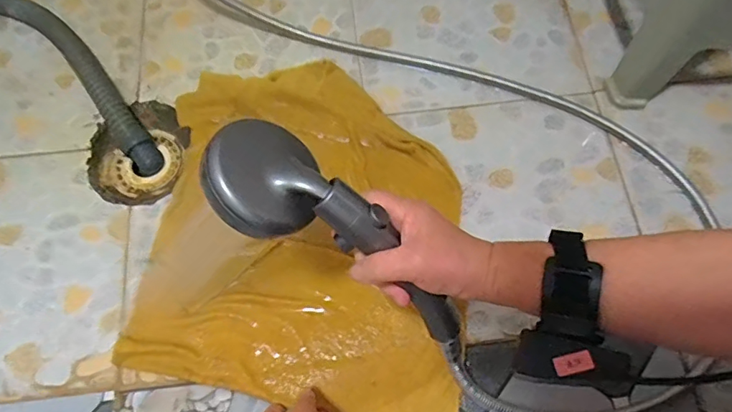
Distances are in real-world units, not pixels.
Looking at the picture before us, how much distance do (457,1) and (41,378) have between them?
2.290 ft

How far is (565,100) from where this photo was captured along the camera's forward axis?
65.5cm

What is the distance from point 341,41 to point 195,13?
0.712 feet

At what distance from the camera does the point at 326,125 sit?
0.649 m

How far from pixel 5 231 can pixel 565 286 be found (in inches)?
24.60

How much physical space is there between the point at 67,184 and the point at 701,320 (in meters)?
0.663

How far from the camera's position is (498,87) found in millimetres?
670

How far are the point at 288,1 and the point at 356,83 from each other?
0.563 ft

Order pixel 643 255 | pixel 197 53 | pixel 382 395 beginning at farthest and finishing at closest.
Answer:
pixel 197 53 → pixel 382 395 → pixel 643 255

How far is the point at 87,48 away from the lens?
695mm

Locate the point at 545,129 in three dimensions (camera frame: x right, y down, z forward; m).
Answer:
(0.228, -0.097, 0.647)

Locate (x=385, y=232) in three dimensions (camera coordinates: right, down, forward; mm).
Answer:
(14, 19, 371)

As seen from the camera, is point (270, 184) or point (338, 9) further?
point (338, 9)

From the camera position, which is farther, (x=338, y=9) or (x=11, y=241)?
(x=338, y=9)

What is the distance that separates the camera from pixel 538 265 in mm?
348

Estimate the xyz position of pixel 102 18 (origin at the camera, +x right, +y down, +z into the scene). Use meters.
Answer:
(-0.379, -0.269, 0.729)

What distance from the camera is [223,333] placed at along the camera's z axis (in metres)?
0.562

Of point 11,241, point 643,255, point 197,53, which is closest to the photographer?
point 643,255

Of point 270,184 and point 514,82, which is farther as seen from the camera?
point 514,82

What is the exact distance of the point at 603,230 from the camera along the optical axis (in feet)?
1.918

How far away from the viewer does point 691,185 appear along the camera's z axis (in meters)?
0.608

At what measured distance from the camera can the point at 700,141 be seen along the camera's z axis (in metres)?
0.636

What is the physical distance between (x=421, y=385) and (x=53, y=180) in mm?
508
